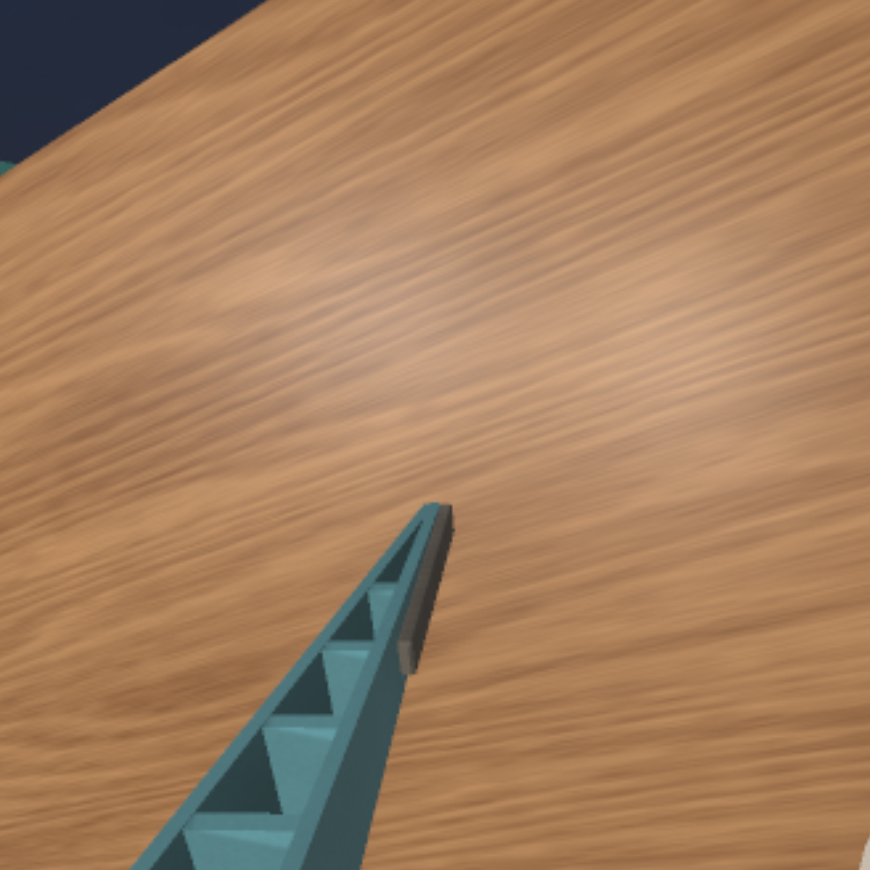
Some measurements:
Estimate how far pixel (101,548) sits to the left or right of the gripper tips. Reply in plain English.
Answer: Centering the tool tip on pixel (101,548) calls for a sideways translation of 23.6 cm left.
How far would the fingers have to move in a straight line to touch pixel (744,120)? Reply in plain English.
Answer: The distance separating pixel (744,120) from the fingertips is 15.4 cm.
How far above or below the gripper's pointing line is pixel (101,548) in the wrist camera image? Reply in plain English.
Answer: The gripper's vertical error to pixel (101,548), expressed in its own frame, is 13.3 cm down.
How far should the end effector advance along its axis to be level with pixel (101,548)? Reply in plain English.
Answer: Looking down the gripper's axis, the fingertips are behind pixel (101,548) by 17.4 cm.
